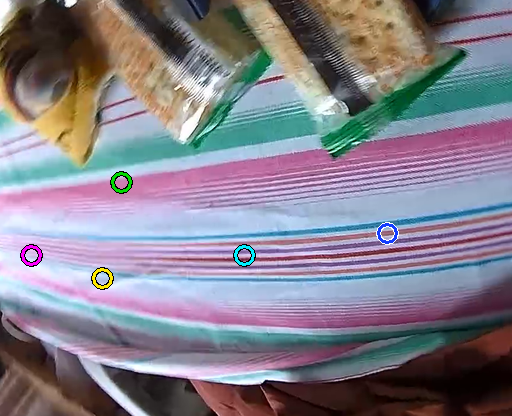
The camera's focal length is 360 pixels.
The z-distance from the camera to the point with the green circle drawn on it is 20.6 cm.
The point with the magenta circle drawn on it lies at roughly 32.4 cm from the camera.
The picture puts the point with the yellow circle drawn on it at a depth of 27.8 cm.
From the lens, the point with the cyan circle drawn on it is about 20.0 cm away.
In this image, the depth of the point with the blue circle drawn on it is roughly 16.1 cm.
